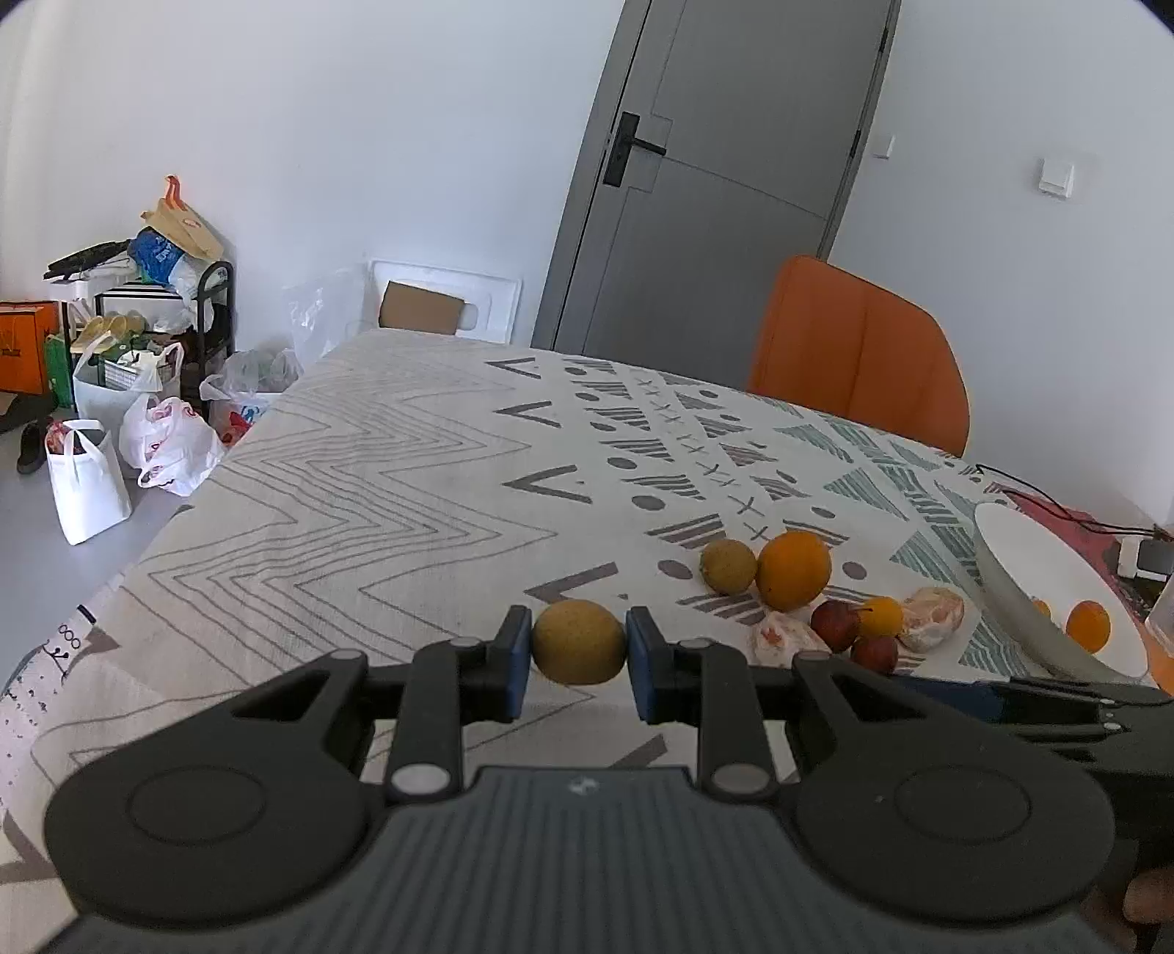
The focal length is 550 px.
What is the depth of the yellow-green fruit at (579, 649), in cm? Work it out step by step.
Real size ≈ 2.1 cm
Edges: (579, 599), (579, 685)
Size in pixels = 685 - 599 = 86 px
Depth = focal length × real size / size in pixels = 550 × 2.1 / 86 = 13.4 cm
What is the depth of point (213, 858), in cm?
3.8
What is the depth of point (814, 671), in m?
0.089
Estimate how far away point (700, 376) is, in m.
1.782
